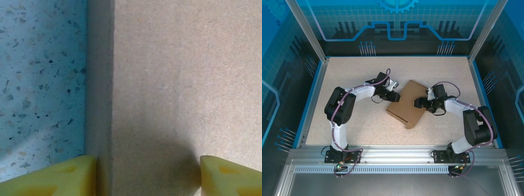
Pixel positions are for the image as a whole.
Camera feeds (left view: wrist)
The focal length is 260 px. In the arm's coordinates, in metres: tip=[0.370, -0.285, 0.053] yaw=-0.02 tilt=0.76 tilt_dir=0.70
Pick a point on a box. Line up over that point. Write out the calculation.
Box: pixel (229, 49)
Where the gripper would land: (146, 169)
Offset right in the image ≈ 0.033 m
Offset up in the image ≈ 0.045 m
Image right, in the arm's axes = (cos(yaw), sin(yaw)) = (cos(-0.02), sin(-0.02)) = (1.000, -0.020)
Image up, in the arm's axes = (-sin(yaw), cos(yaw)) = (0.020, 1.000)
Move = offset right × image right + offset up × image up = 0.033 × (1.000, -0.020) + 0.045 × (0.020, 1.000) = (0.034, 0.044) m
Goal = tip + move = (0.370, -0.285) + (0.034, 0.044) = (0.404, -0.241) m
Length of the move = √(0.034² + 0.044²) = 0.056 m
Already lined up (within 0.02 m)? 0.056 ≥ 0.02, so no
